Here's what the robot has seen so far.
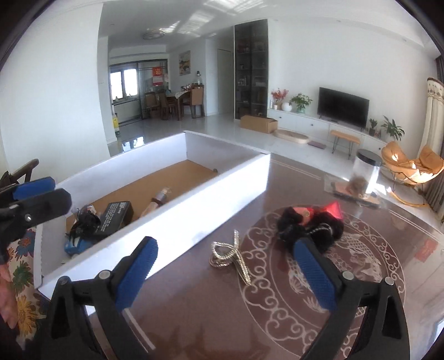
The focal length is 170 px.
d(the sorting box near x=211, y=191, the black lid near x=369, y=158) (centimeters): 40.2
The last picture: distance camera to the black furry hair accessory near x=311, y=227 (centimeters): 26.8
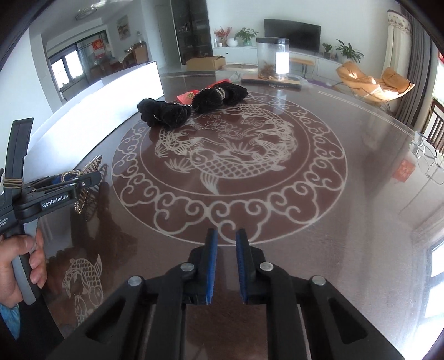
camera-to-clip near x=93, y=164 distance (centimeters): 21.9
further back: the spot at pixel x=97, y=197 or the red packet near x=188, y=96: red packet near x=188, y=96
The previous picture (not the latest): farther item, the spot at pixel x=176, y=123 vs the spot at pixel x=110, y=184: spot at pixel x=176, y=123
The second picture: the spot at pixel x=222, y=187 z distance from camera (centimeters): 18.0
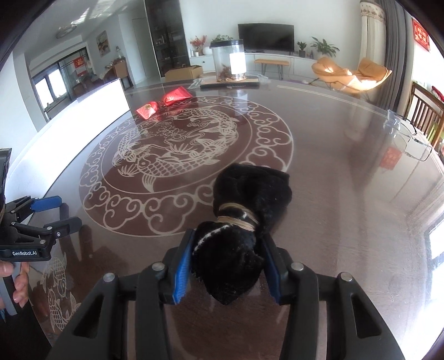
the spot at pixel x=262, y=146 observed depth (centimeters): 21.0
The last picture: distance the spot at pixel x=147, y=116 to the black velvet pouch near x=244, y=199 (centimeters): 30.9
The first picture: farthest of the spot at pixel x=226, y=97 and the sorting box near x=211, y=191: spot at pixel x=226, y=97
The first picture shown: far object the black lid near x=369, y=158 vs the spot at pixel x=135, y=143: spot at pixel x=135, y=143
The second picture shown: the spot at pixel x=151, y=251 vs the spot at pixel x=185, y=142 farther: spot at pixel x=185, y=142
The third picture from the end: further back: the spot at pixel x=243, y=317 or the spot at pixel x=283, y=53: spot at pixel x=283, y=53
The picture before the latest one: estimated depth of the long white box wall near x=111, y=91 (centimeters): 24.3
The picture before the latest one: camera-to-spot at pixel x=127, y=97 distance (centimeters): 28.4
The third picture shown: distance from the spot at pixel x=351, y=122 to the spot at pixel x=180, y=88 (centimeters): 37.2
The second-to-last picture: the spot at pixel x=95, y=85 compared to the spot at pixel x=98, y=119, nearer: spot at pixel x=98, y=119
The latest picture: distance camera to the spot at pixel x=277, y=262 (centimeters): 7.5
